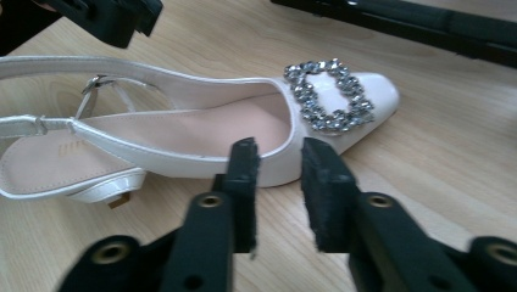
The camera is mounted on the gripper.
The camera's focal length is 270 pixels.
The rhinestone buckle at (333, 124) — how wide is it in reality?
The real width of the rhinestone buckle at (333, 124) is roughly 1.4 in.
